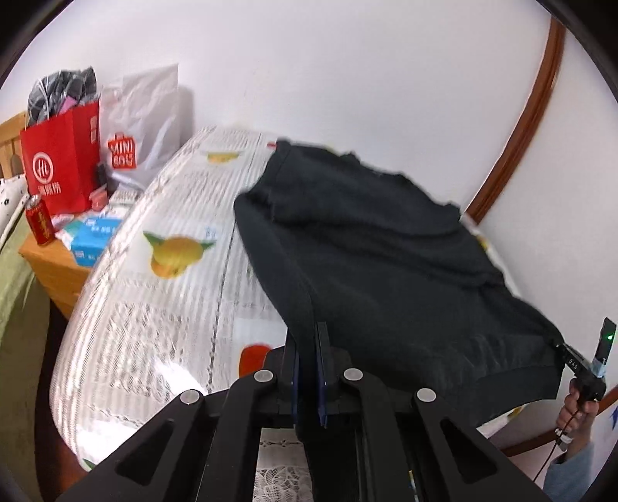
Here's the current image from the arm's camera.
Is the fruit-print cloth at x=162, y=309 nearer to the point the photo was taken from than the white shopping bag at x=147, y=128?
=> Yes
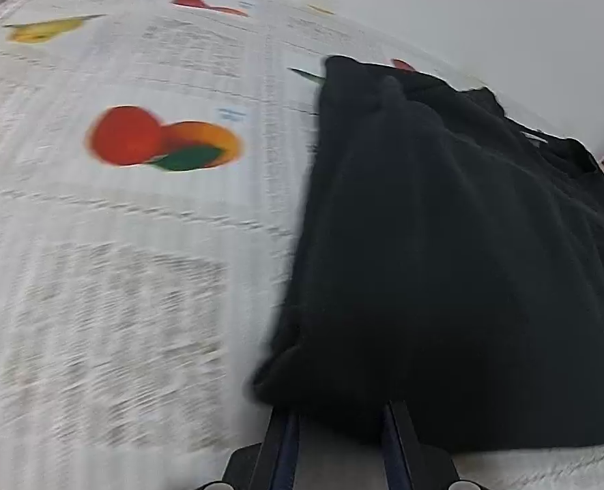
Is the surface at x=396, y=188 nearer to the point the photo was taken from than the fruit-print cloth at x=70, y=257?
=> No
